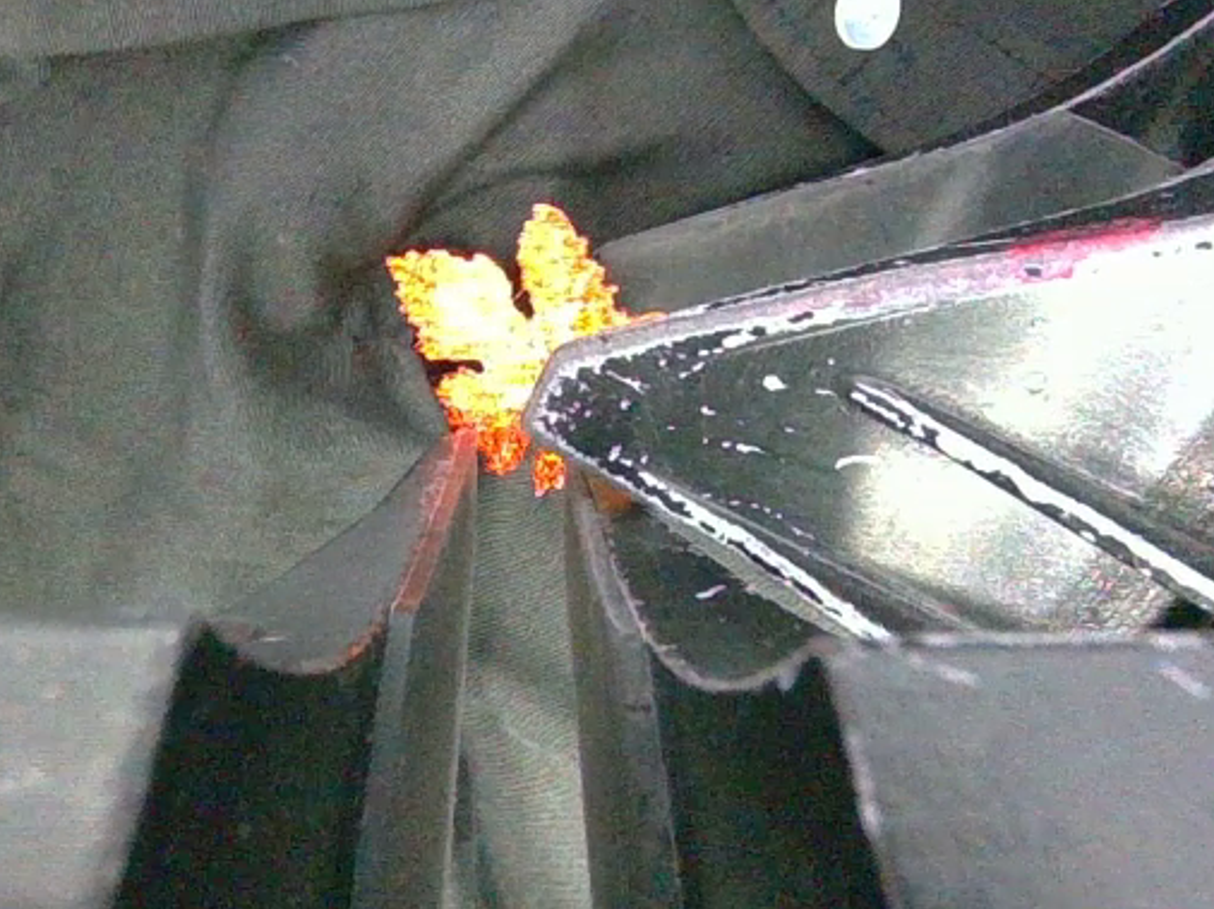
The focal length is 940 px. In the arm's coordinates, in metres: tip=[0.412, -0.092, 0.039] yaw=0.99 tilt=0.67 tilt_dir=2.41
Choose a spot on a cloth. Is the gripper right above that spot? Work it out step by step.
Cloth: at (190, 73)
Spot straight below the gripper: (509, 440)
Error right in the image ≈ -0.048 m
Error up in the image ≈ 0.061 m
Image right, in the arm's axes = (cos(yaw), sin(yaw)) = (cos(0.99), sin(0.99)) = (0.549, 0.836)
Image up, in the arm's axes = (-sin(yaw), cos(yaw)) = (-0.836, 0.549)
Move = error right * image right + error up * image up = -0.048 * (0.549, 0.836) + 0.061 * (-0.836, 0.549) = (-0.077, -0.007) m
Goal = tip + move = (0.412, -0.092) + (-0.077, -0.007) = (0.335, -0.099) m
Length of the move = sqrt((-0.077)^2 + (-0.007)^2) = 0.077 m
Lined up (within 0.02 m)? 0.077 >= 0.02, so no
